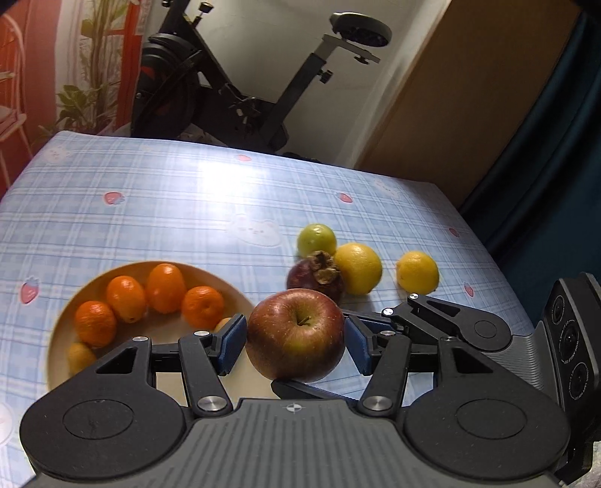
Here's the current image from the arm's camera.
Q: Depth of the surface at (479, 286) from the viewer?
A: 439 mm
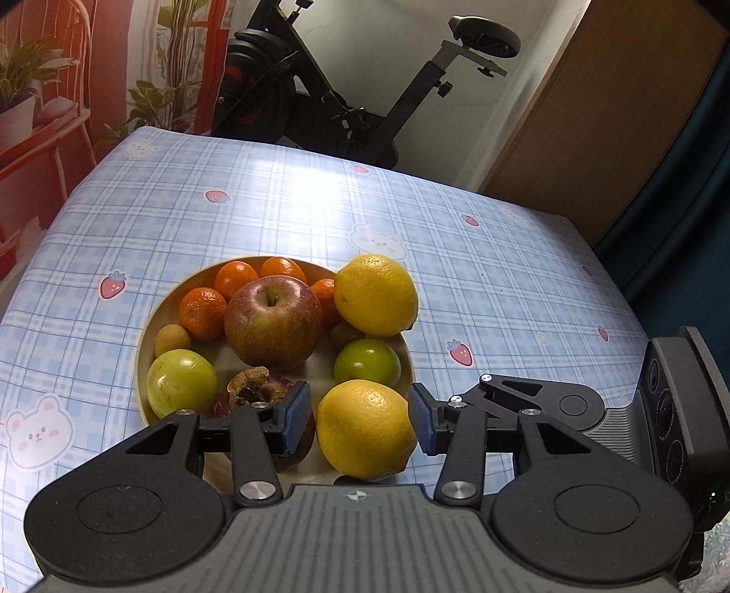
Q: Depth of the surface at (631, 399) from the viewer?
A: 354 mm
